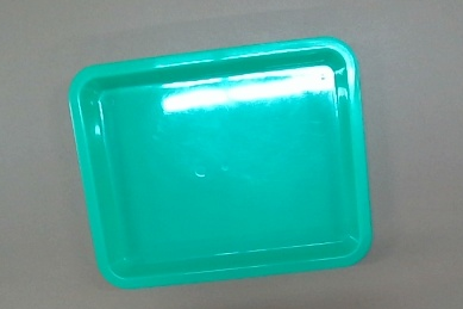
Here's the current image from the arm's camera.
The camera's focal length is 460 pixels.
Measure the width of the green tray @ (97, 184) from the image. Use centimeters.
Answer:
33.1 centimeters
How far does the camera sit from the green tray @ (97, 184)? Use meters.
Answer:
0.540 meters
